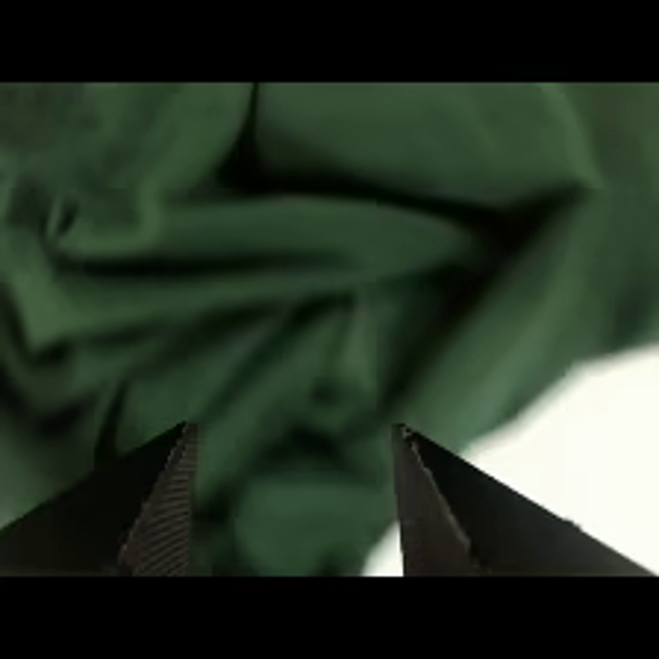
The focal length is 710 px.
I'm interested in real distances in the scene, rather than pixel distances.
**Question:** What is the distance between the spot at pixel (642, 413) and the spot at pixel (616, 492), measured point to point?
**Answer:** 3.3 cm

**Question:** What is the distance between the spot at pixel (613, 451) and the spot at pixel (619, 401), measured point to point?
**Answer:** 2.0 cm

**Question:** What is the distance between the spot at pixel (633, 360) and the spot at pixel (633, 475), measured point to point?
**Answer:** 4.6 cm

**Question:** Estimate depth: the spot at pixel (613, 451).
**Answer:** 28.1 cm

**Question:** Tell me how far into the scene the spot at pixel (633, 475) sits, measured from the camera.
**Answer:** 28.1 cm

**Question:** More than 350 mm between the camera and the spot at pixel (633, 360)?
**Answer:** No

